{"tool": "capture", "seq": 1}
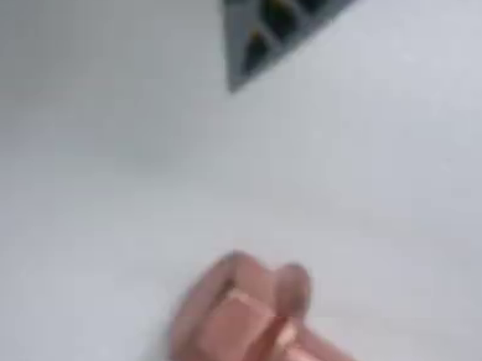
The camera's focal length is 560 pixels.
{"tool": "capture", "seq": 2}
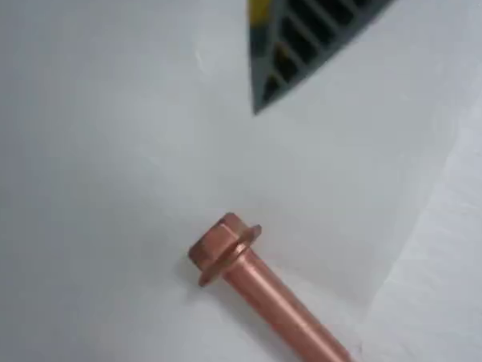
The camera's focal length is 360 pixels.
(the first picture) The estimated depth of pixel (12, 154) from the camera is 16 cm.
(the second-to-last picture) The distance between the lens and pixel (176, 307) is 15 cm.
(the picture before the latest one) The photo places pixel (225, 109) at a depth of 17 cm.
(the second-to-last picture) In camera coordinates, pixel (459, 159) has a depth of 16 cm.
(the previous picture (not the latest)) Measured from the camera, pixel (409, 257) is 15 cm away.
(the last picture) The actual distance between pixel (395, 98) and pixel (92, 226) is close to 18 cm.
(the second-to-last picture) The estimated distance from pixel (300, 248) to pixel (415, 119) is 5 cm.
